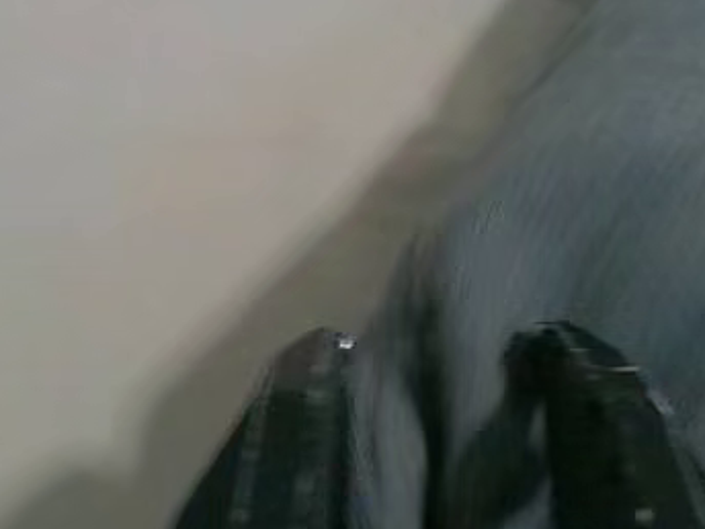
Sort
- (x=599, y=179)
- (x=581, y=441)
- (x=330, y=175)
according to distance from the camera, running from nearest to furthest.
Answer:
(x=581, y=441) → (x=599, y=179) → (x=330, y=175)

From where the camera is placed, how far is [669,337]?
0.369 ft

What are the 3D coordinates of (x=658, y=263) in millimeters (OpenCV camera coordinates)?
(43, 0, 116)

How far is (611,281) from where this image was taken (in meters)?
0.114

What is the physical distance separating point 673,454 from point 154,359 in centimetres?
14.4

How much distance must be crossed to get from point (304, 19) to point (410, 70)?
0.143 feet

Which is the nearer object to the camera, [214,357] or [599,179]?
[599,179]

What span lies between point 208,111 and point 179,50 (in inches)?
1.17

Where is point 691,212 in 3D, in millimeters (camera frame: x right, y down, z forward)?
(49, -8, 119)

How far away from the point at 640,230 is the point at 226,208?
145 mm

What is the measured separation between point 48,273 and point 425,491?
138mm

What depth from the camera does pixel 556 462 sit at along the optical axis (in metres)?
0.092

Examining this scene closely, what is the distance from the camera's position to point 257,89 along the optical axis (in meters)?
0.276

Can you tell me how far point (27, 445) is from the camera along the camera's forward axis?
18.0cm

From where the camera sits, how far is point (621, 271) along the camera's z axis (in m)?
0.115

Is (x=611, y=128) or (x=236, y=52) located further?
(x=236, y=52)

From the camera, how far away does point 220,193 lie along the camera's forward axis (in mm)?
242

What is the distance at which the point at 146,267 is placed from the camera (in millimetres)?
218

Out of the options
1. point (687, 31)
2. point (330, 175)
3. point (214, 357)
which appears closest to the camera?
point (687, 31)

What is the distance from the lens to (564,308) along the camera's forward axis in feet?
0.366

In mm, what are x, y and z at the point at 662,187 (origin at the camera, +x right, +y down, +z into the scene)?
(46, -11, 121)

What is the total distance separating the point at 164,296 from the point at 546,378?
0.138 metres

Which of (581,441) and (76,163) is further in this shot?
(76,163)
